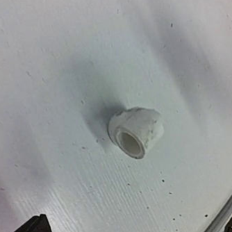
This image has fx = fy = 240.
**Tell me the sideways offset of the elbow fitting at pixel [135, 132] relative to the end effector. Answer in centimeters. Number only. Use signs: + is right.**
-0.6

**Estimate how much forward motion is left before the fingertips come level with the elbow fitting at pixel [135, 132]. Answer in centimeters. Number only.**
9.9

